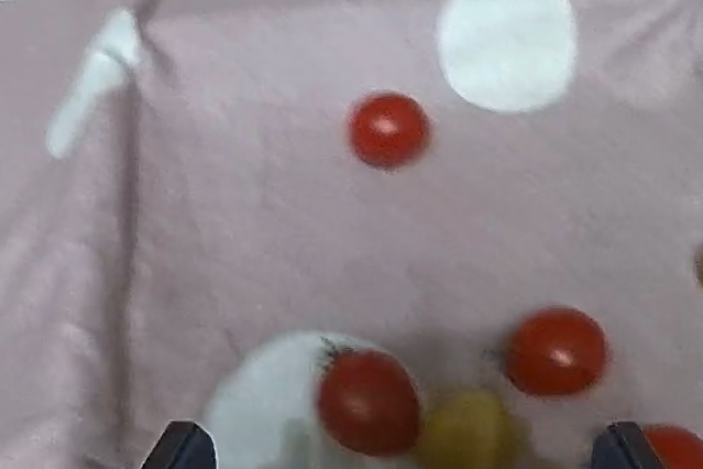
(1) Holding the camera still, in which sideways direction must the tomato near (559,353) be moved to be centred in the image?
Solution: Left
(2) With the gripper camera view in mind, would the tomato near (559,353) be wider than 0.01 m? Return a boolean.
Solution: True
